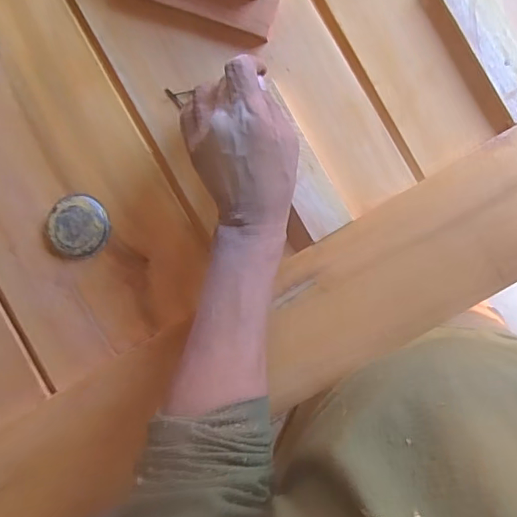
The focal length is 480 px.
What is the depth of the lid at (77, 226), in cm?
47.8
